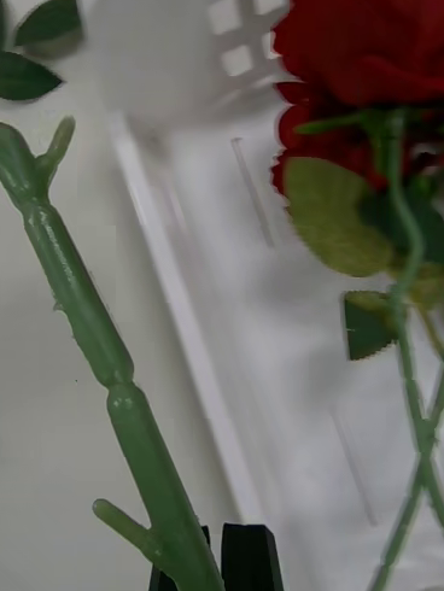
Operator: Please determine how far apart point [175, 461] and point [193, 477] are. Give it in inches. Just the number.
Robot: 0.6
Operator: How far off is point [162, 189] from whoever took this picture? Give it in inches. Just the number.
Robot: 11.9
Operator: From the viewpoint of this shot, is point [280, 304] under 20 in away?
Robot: Yes
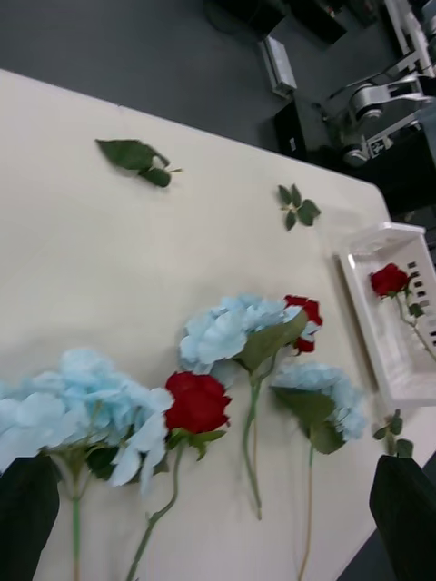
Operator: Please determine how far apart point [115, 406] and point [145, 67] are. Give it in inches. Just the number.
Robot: 71.6
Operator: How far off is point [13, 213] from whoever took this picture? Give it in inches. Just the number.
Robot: 14.2
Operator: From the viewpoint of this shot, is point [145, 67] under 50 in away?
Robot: No
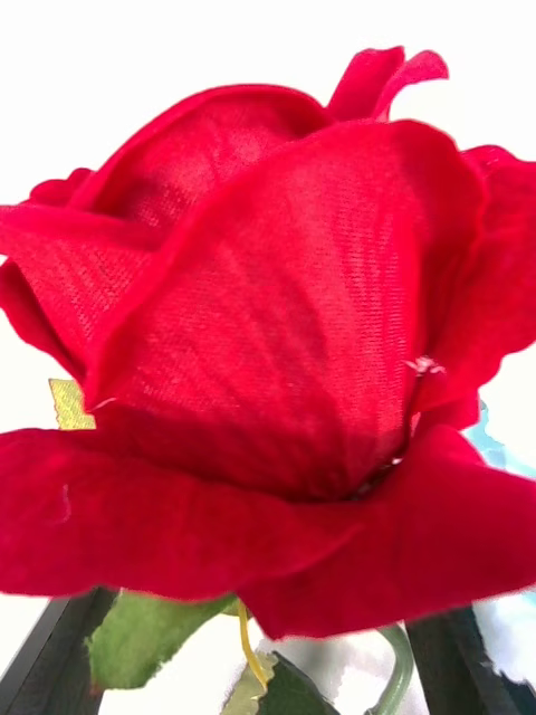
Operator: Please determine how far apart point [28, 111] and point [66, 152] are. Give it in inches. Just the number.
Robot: 0.5
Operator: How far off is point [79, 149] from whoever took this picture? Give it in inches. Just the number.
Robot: 4.1
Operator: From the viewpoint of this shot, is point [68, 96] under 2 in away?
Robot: No
